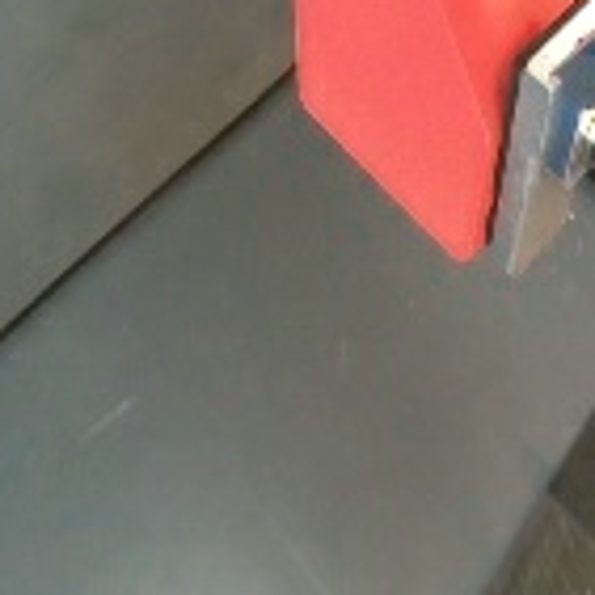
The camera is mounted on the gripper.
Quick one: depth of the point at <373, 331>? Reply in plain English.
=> 36.7 cm.
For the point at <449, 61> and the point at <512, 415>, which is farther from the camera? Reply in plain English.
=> My answer is the point at <512, 415>.
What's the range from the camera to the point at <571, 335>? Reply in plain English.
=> Somewhere near 35.9 cm.
